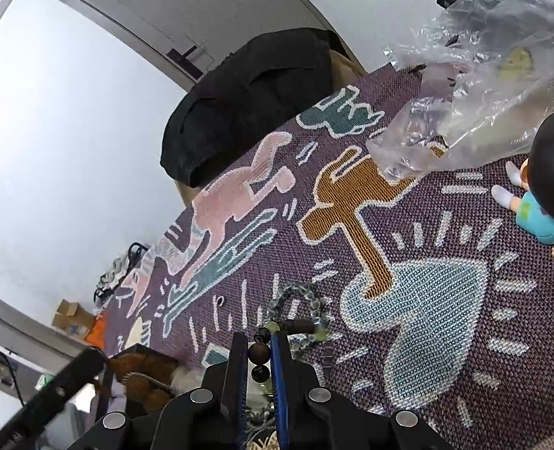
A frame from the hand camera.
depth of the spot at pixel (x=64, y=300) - 201.0 cm
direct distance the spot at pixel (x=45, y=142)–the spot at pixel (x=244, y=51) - 158.9 cm
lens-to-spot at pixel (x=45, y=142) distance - 132.3 cm
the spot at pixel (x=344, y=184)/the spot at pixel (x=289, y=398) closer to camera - the spot at pixel (x=289, y=398)
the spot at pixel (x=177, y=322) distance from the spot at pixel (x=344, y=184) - 27.8 cm
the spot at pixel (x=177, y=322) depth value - 35.6 cm
